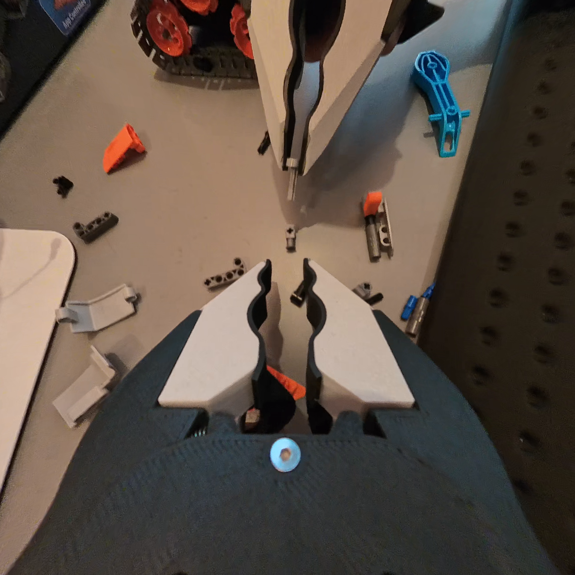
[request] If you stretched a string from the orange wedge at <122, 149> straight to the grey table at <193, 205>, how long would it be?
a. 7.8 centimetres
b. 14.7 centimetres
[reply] a.
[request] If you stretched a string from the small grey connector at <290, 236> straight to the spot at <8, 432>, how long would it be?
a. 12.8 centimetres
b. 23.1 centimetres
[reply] b.
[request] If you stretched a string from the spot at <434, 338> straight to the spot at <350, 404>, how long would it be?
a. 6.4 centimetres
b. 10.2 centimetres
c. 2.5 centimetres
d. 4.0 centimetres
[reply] b.
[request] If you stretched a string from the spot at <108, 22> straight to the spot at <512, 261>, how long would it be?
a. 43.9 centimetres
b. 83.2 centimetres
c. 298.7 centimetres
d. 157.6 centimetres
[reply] a.
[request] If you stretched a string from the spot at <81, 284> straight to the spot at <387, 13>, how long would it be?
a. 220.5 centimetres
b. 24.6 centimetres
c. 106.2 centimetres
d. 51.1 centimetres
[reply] b.
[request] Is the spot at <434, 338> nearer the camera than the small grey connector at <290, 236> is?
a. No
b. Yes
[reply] b.
